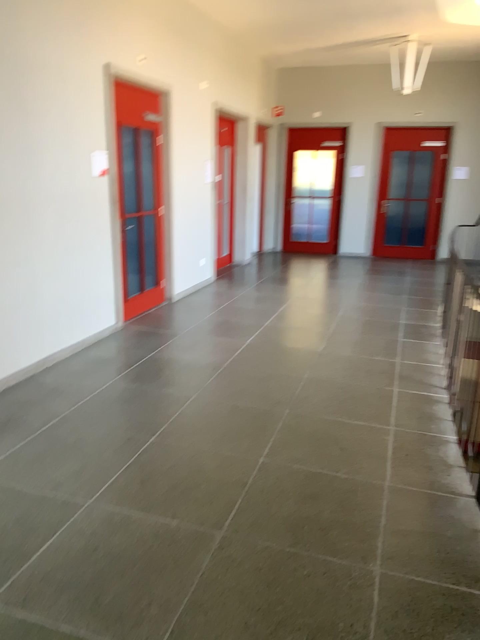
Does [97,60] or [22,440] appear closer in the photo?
[22,440]

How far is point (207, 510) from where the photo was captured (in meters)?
2.56

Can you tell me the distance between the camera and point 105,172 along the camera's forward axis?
15.7ft

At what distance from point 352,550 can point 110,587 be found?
3.34ft

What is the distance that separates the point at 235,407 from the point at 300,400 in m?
0.48

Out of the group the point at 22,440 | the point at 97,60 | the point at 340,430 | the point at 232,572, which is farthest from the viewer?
the point at 97,60

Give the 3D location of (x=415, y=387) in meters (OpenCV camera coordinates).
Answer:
(1.34, 0.57, 4.05)

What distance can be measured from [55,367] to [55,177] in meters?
1.51

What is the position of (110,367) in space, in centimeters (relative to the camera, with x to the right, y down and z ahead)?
(-106, 45, 437)

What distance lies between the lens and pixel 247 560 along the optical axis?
224cm

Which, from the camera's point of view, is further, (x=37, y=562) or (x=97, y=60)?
(x=97, y=60)

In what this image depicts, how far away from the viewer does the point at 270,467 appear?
294 centimetres

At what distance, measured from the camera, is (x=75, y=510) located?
252cm

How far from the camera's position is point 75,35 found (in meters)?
4.19

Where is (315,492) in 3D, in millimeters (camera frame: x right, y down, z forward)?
(386, 913, 2711)

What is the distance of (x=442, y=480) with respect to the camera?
2.83m

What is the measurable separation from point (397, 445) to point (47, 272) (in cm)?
292

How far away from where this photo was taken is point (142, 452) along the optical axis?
305cm

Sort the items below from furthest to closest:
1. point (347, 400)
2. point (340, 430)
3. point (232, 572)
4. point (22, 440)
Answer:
point (347, 400), point (340, 430), point (22, 440), point (232, 572)

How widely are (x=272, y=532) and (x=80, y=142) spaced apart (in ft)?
11.2

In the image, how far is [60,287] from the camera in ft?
14.5

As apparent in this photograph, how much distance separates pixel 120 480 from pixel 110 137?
3.21 m

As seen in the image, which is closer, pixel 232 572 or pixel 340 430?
pixel 232 572
